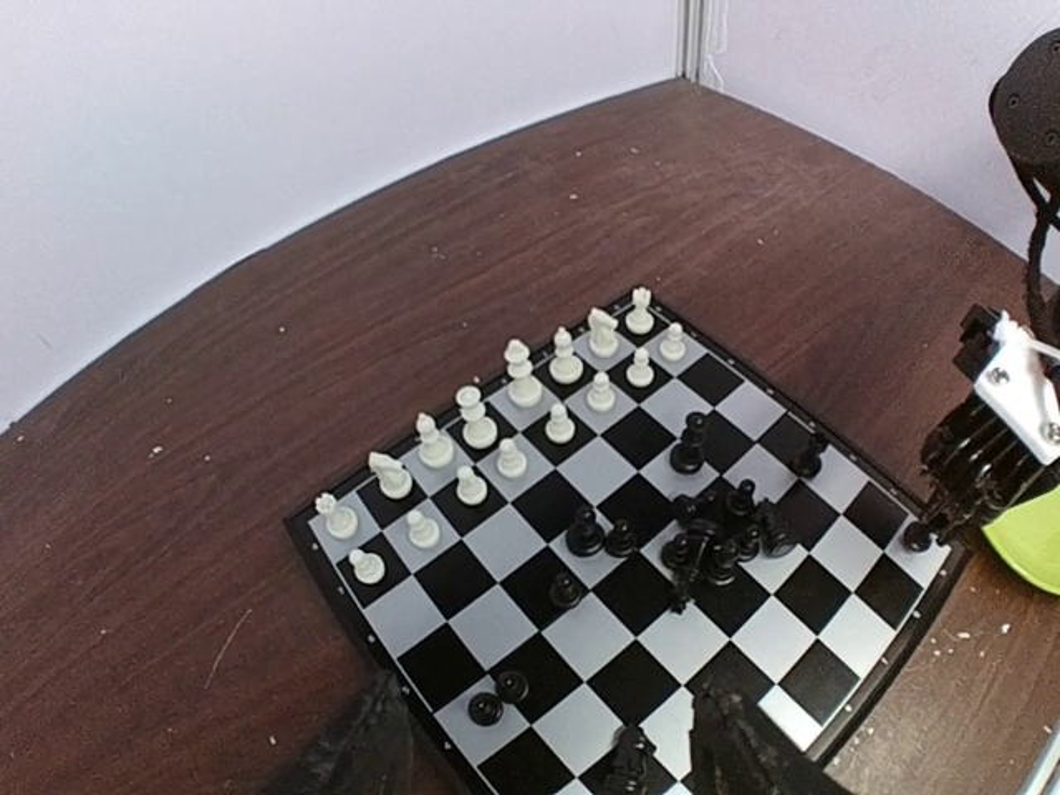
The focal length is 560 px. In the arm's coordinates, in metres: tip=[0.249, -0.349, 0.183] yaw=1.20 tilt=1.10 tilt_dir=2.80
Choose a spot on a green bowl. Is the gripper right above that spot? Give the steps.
Green bowl: pixel (1024, 537)
Where the gripper would land: (570, 755)
Gap right in the image ≈ 0.286 m
Gap up in the image ≈ 0.082 m
Image right, in the arm's axes = (cos(yaw), sin(yaw)) = (cos(1.20), sin(1.20)) = (0.362, 0.932)
Image up, in the arm's axes = (-sin(yaw), cos(yaw)) = (-0.932, 0.362)
Move = gap right × image right + gap up × image up = 0.286 × (0.362, 0.932) + 0.082 × (-0.932, 0.362) = (0.027, 0.296) m
Target = tip + move = (0.249, -0.349) + (0.027, 0.296) = (0.276, -0.053) m
Distance to move = √(0.027² + 0.296²) = 0.297 m
Lined up (within 0.02 m)? 0.297 ≥ 0.02, so no
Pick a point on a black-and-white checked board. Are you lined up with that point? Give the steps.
Black-and-white checked board: pixel (815, 628)
Where the gripper would land: (570, 755)
Gap right in the image ≈ 0.119 m
Gap up in the image ≈ 0.050 m
Image right, in the arm's axes = (cos(yaw), sin(yaw)) = (cos(1.20), sin(1.20)) = (0.362, 0.932)
Image up, in the arm's axes = (-sin(yaw), cos(yaw)) = (-0.932, 0.362)
Move = gap right × image right + gap up × image up = 0.119 × (0.362, 0.932) + 0.050 × (-0.932, 0.362) = (-0.004, 0.129) m
Target = tip + move = (0.249, -0.349) + (-0.004, 0.129) = (0.245, -0.220) m
Distance to move = √((-0.004)² + 0.129²) = 0.129 m
Lined up (within 0.02 m)? 0.129 ≥ 0.02, so no
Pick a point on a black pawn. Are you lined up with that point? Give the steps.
Black pawn: pixel (689, 451)
Where the gripper would land: (570, 755)
Gap right in the image ≈ 0.066 m
Gap up in the image ≈ 0.149 m
Image right, in the arm's axes = (cos(yaw), sin(yaw)) = (cos(1.20), sin(1.20)) = (0.362, 0.932)
Image up, in the arm's axes = (-sin(yaw), cos(yaw)) = (-0.932, 0.362)
Move = gap right × image right + gap up × image up = 0.066 × (0.362, 0.932) + 0.149 × (-0.932, 0.362) = (-0.115, 0.115) m
Target = tip + move = (0.249, -0.349) + (-0.115, 0.115) = (0.134, -0.234) m
Distance to move = √((-0.115)² + 0.115²) = 0.163 m
Lined up (within 0.02 m)? 0.163 ≥ 0.02, so no
